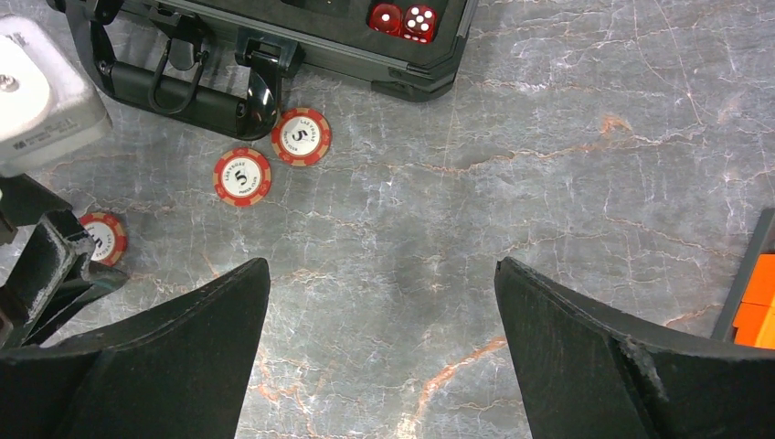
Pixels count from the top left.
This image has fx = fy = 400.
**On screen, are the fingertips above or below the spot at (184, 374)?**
above

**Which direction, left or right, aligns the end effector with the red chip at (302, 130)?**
left

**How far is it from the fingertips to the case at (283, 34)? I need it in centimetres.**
14.8

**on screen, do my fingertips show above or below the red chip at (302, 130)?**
below

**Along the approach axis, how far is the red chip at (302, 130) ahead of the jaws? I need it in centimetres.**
13.2

